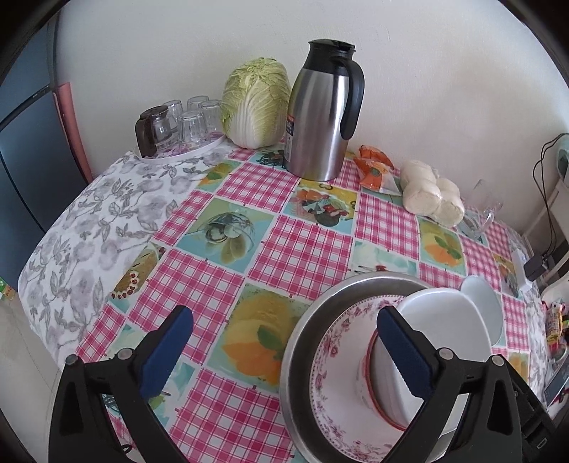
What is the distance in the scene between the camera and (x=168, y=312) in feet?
0.770

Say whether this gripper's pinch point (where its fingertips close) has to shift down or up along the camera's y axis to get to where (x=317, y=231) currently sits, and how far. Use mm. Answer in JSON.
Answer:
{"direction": "up", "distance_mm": 55}

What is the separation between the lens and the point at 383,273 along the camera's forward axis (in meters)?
0.230

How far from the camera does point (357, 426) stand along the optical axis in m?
0.143

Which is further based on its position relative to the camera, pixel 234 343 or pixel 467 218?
pixel 467 218

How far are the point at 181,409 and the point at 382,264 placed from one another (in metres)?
0.327

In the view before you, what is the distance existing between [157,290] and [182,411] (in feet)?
0.517

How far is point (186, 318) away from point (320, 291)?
0.201 meters

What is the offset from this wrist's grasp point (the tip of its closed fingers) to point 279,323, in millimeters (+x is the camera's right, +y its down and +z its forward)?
(-5, 56, 112)

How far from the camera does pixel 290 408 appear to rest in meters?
0.138

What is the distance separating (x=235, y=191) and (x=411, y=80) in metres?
0.487

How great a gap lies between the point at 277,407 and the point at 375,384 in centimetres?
11.8

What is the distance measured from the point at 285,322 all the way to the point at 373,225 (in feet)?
0.723

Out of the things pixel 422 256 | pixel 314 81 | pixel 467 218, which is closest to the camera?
pixel 314 81

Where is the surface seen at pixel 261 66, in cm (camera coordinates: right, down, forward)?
(-4.2, -33.9, 31.3)

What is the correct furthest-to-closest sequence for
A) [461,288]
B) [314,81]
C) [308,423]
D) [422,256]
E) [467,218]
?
[467,218] → [422,256] → [314,81] → [461,288] → [308,423]

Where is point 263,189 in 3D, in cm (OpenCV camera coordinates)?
(-3.5, -9.8, 37.9)

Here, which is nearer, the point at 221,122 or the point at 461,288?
the point at 461,288

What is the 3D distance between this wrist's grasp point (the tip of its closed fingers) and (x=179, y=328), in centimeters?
6.4

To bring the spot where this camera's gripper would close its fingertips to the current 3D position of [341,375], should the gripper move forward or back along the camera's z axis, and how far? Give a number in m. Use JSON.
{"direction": "forward", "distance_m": 0.048}

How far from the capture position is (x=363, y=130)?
1.589 feet

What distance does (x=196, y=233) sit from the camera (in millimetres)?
313

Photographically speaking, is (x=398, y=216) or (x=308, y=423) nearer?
(x=308, y=423)

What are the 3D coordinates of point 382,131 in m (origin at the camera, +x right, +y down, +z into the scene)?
(0.256, -0.291, 0.468)

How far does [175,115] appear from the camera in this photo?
0.459 meters

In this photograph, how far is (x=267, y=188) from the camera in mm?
381

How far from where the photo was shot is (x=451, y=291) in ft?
0.437
